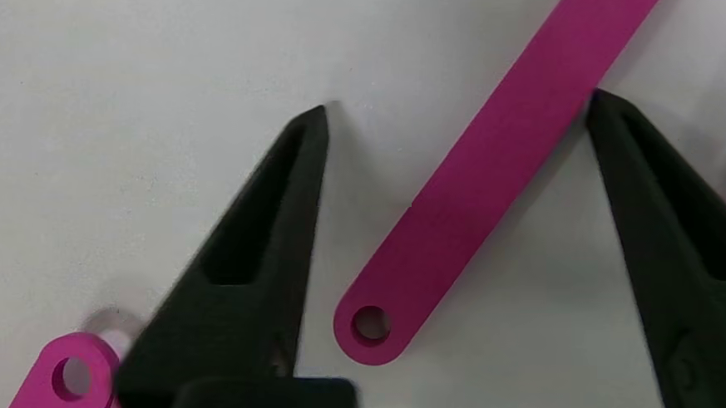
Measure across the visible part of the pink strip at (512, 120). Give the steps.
True size: about 1.7 cm
Endpoints: (486, 101), (551, 149)
Size in the image = sqrt((551 - 486)^2 + (149 - 101)^2) = 81 px
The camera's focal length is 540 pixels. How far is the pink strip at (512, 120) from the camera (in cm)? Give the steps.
Distance from the camera = focal length * true size / size in the image = 540 * 1.7 / 81 = 11.3 cm
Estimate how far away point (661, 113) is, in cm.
12.3
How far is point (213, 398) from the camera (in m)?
0.065
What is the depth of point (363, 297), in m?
0.118
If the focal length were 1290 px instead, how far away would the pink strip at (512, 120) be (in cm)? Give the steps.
Distance from the camera = focal length * true size / size in the image = 1290 * 1.7 / 81 = 27.1 cm
